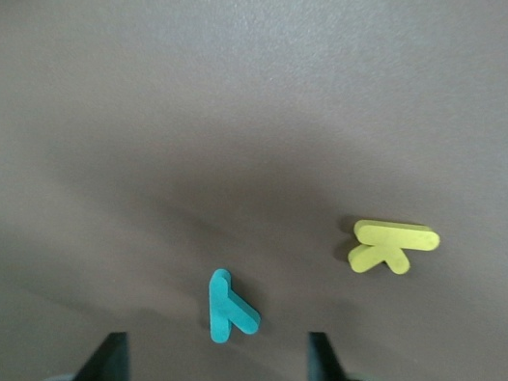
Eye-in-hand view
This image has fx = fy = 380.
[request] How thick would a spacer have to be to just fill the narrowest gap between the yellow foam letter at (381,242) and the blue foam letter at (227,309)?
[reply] approx. 1.8 in
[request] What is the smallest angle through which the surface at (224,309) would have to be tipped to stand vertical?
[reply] approx. 85°
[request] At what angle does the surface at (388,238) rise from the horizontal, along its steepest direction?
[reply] approx. 1°
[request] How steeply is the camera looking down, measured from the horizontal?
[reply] approx. 75°
